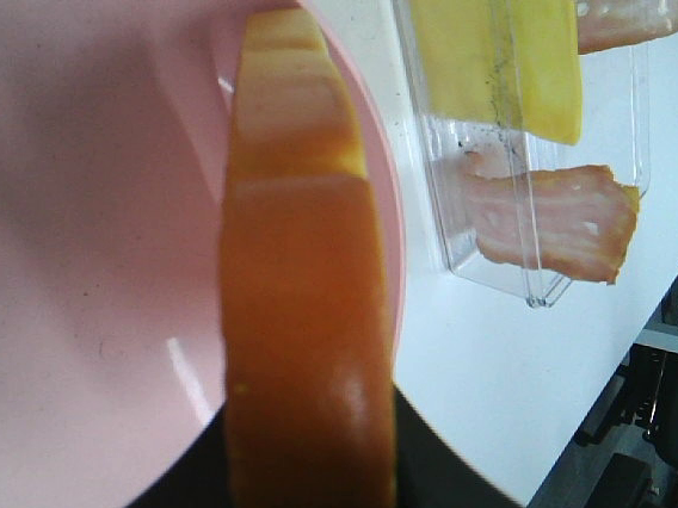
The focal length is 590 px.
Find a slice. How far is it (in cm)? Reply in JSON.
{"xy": [303, 297], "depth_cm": 6.4}
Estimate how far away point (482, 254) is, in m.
0.28
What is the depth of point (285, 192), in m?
0.07
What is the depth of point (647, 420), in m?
2.17
